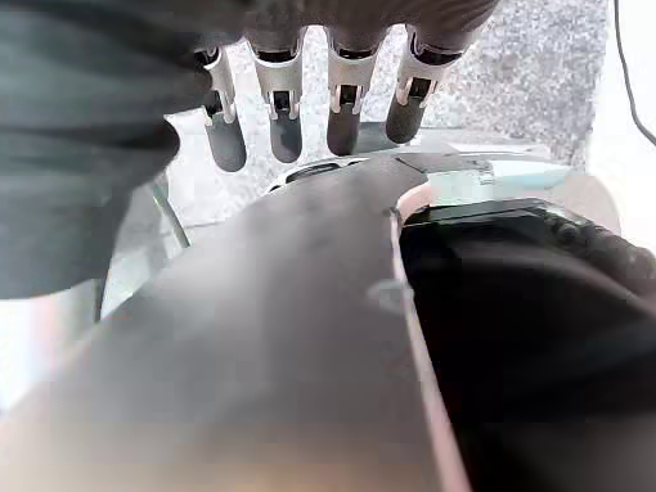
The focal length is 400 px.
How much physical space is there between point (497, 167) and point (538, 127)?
0.515 m

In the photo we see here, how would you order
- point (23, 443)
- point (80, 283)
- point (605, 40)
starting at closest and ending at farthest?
point (23, 443), point (80, 283), point (605, 40)

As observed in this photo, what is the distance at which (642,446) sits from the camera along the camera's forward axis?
0.220ft

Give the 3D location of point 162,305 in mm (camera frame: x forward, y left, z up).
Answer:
(62, 25, -9)

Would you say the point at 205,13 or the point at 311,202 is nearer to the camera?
the point at 205,13

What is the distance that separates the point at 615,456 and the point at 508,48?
66.2 cm

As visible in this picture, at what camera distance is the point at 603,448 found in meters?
0.067

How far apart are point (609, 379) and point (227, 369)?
0.236ft

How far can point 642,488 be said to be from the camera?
0.201ft

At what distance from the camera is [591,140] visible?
0.617 m

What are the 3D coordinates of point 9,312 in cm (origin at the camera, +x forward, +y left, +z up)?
(6.4, 5.1, -1.1)

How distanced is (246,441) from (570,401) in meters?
0.063

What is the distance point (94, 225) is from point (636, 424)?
0.310 feet

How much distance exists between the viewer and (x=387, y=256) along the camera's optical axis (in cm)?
7.1

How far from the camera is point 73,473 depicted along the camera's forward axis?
0.056 metres

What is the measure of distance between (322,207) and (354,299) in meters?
0.036

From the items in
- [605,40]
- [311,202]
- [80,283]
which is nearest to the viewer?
[80,283]

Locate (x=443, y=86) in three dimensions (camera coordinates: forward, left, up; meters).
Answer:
(0.620, -0.171, 0.236)

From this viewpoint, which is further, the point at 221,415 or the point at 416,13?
the point at 416,13

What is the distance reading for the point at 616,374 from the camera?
79mm

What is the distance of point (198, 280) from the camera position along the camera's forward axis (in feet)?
0.219

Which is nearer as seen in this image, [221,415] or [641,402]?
[221,415]

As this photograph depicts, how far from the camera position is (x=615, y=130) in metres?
0.612
